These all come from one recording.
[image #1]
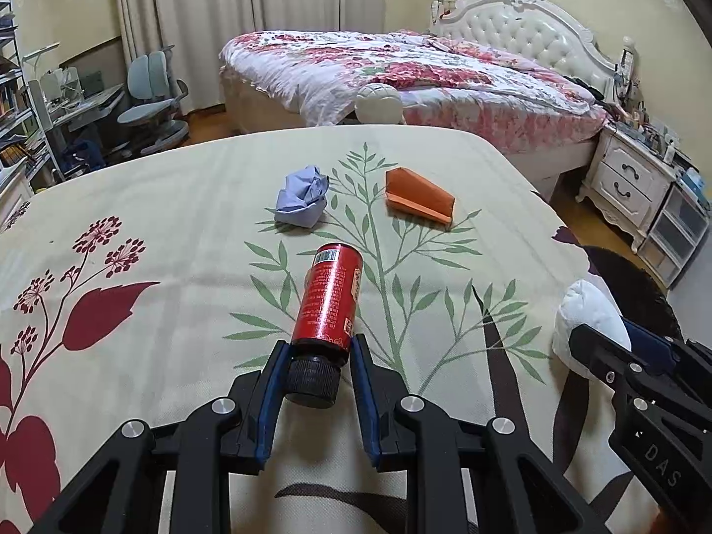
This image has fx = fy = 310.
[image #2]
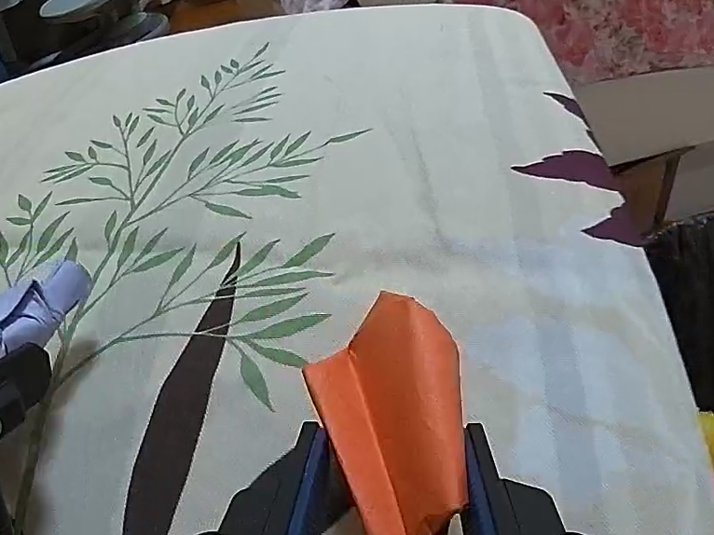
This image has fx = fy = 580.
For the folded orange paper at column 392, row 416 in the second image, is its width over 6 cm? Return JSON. {"value": false}
